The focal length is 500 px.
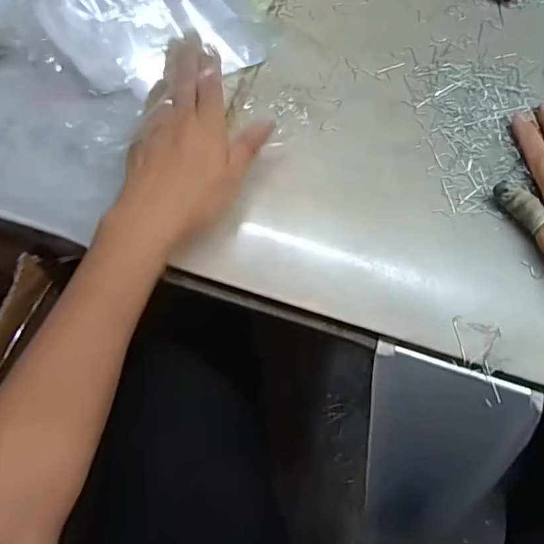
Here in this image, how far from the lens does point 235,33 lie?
0.440 meters

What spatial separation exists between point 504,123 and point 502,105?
0.77 inches

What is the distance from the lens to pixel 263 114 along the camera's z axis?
1.382 ft

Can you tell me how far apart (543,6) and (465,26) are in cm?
8.5

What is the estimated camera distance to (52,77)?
42.4 cm

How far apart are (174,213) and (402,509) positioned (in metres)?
0.283

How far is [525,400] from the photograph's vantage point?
0.357 meters

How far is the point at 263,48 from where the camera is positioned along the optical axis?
0.440 meters

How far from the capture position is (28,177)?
40.7cm

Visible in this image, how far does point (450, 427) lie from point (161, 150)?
287 millimetres

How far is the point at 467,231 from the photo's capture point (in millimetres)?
378

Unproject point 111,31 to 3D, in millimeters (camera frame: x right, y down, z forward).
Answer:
(-142, -218, 431)

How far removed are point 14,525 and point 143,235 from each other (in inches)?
6.82

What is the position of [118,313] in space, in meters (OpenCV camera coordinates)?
(-0.094, 0.021, 0.333)

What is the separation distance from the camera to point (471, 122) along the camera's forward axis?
40.6 centimetres

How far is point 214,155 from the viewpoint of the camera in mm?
352

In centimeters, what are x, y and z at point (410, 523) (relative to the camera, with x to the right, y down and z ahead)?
(11.1, 18.9, 42.3)
